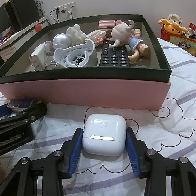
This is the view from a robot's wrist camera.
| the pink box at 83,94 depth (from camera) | 5.0 inches |
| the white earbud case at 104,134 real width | 1.6 inches |
